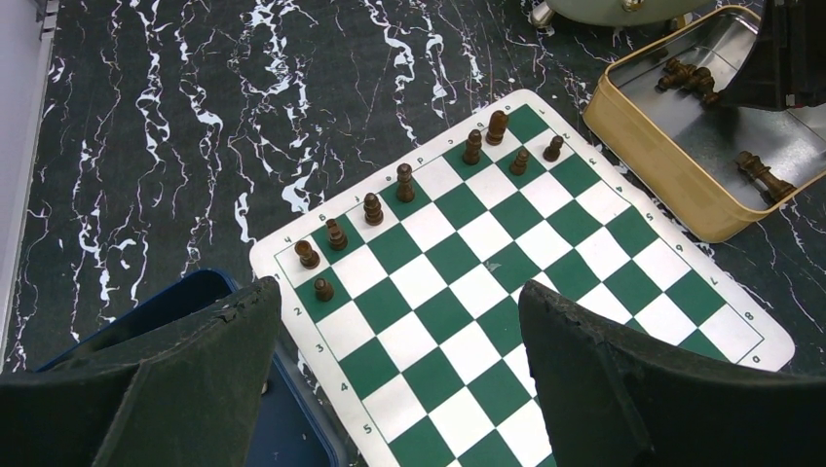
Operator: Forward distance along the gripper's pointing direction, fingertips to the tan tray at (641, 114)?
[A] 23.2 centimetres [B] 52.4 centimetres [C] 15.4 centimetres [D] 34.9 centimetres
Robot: [A] 23.2 centimetres
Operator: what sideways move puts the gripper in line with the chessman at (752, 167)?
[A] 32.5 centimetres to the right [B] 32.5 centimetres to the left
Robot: [A] 32.5 centimetres to the right
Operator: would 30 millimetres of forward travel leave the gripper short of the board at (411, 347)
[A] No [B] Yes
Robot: [B] Yes
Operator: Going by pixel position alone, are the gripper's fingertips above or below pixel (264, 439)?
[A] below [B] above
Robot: [B] above
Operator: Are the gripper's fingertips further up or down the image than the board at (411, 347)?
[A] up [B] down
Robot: [A] up
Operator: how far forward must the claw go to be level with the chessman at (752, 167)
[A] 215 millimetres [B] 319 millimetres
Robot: [A] 215 millimetres
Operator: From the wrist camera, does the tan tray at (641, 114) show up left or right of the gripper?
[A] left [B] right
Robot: [B] right
